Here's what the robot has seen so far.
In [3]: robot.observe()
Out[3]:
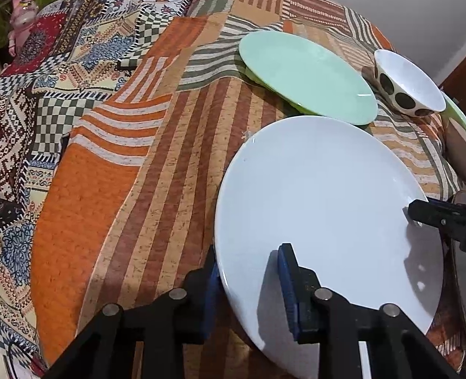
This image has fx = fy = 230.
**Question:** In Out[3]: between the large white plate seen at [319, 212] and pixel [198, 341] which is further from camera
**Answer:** large white plate seen at [319, 212]

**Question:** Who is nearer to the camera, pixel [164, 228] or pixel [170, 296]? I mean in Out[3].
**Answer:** pixel [170, 296]

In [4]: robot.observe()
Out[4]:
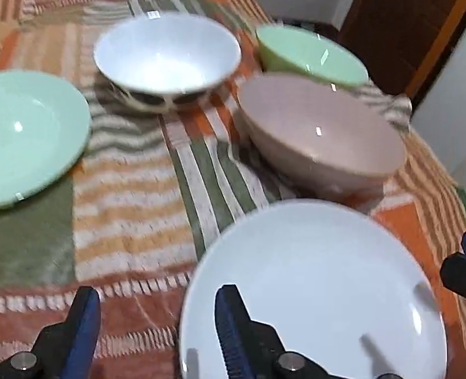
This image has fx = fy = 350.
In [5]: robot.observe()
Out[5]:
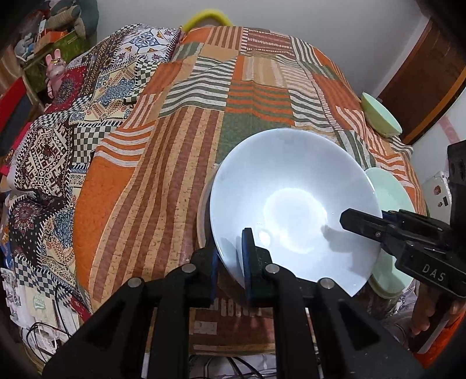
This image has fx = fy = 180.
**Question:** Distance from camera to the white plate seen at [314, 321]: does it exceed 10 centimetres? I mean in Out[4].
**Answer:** Yep.

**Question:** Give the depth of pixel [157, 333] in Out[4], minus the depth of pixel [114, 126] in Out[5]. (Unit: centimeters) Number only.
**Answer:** -14.8

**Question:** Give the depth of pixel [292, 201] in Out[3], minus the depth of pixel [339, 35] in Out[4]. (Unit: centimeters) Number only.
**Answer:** -211.1

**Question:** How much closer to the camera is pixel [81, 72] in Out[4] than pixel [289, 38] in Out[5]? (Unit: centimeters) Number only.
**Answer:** 17.8

